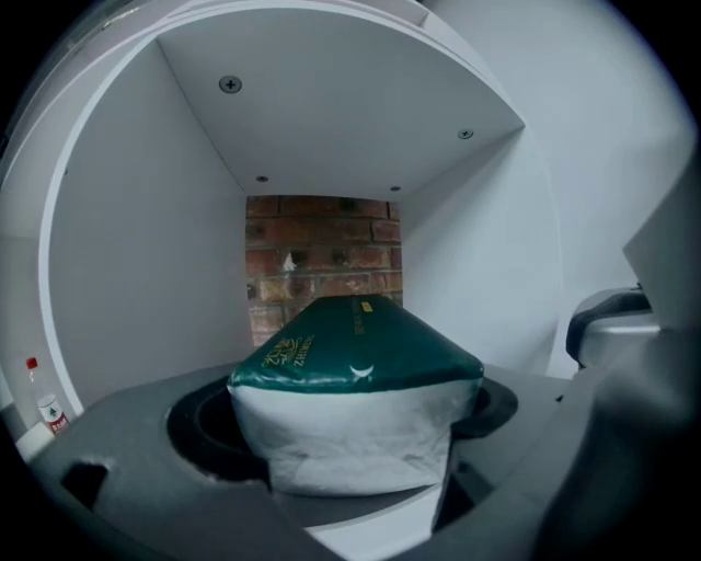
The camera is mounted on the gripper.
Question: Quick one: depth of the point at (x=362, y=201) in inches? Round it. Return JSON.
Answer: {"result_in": 14}

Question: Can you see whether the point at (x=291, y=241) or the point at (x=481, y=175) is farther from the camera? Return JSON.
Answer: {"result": "point at (x=291, y=241)"}

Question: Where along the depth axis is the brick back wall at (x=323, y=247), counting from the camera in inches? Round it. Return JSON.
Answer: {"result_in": 13}

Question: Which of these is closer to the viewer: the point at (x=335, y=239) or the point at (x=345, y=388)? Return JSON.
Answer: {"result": "point at (x=345, y=388)"}

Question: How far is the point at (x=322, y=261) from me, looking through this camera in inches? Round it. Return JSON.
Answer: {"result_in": 13}

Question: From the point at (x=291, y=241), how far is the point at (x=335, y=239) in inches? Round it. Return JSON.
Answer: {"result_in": 4}

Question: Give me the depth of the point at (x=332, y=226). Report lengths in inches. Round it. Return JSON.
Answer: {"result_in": 13}

